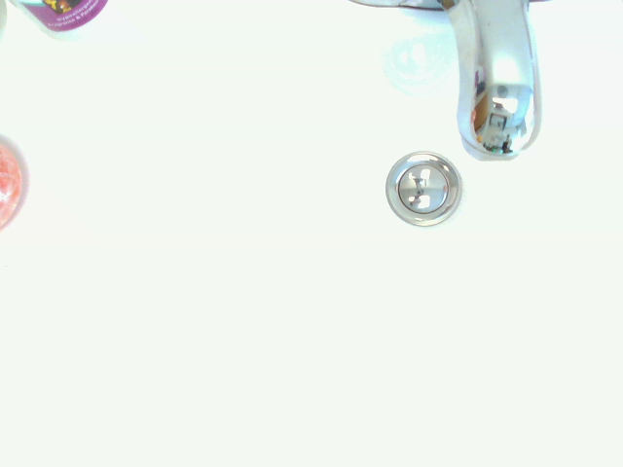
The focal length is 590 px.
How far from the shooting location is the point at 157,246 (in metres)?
0.487

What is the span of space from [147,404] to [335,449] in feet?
0.503

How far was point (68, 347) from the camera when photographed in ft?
1.596

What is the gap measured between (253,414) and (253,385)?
0.022 m

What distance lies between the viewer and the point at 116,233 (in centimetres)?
49.0

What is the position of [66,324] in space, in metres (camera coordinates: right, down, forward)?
(-0.202, 0.079, 0.488)

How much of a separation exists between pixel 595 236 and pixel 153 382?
14.42 inches

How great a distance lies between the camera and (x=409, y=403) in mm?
462

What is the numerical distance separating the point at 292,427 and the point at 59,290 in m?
0.221

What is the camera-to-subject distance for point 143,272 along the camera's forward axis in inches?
19.14

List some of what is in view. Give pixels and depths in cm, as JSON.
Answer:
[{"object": "drain", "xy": [425, 189], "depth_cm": 46.7}]

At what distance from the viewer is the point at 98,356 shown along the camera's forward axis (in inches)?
19.04

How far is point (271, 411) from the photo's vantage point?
46.6 cm

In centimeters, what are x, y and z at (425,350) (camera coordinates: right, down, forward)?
(8.9, 9.7, 46.5)

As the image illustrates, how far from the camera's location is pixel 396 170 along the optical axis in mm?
473
